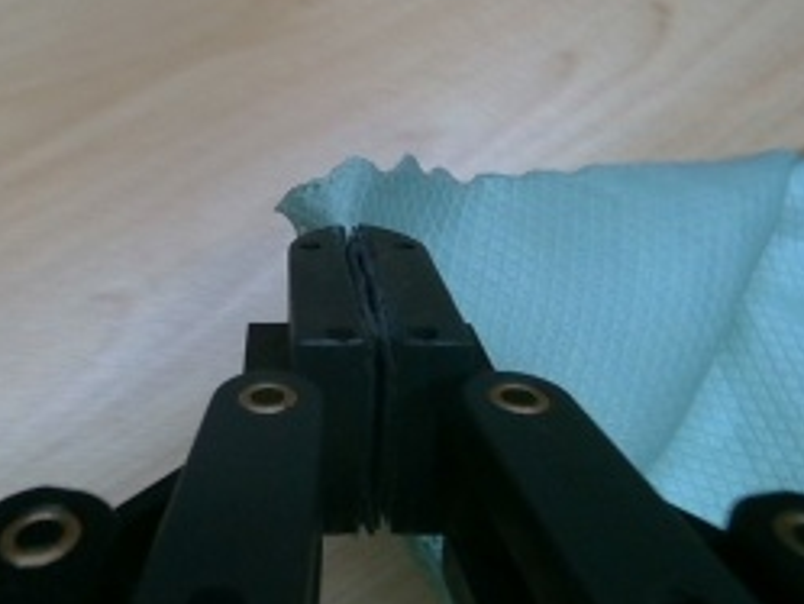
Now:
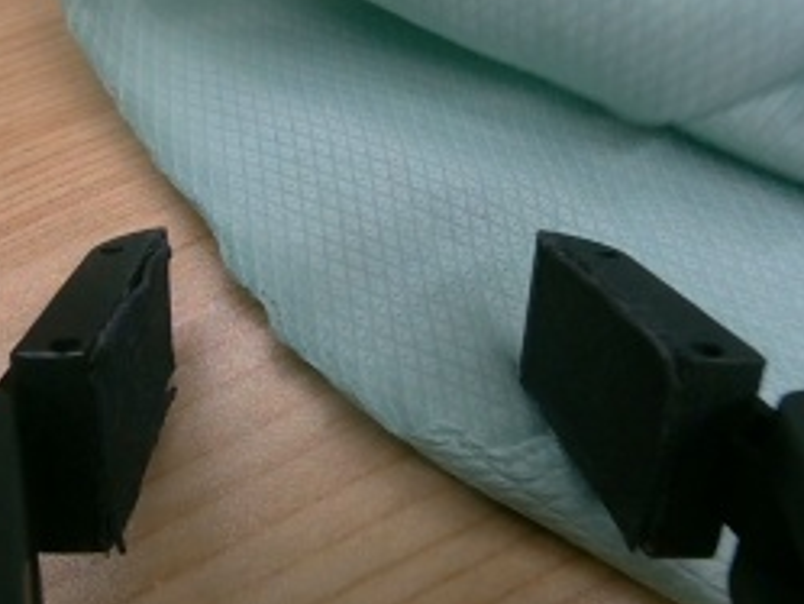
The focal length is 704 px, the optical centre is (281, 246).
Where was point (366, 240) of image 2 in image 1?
out of view
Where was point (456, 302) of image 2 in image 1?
out of view
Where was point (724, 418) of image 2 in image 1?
on the gripper
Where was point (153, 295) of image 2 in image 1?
on the gripper
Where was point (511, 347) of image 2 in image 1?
out of view
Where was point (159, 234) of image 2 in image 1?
on the gripper
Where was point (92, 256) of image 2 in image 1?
on the gripper
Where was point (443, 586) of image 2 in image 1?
out of view
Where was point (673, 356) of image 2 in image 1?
on the gripper
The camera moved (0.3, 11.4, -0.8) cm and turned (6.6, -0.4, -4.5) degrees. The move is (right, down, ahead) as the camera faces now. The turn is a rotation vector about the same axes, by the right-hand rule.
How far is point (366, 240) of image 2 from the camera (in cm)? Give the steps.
Same point in image 1: out of view, so can't triangulate
Depth ≈ 10.3 cm
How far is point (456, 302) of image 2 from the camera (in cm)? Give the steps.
Same point in image 1: out of view, so can't triangulate
Depth ≈ 9.8 cm
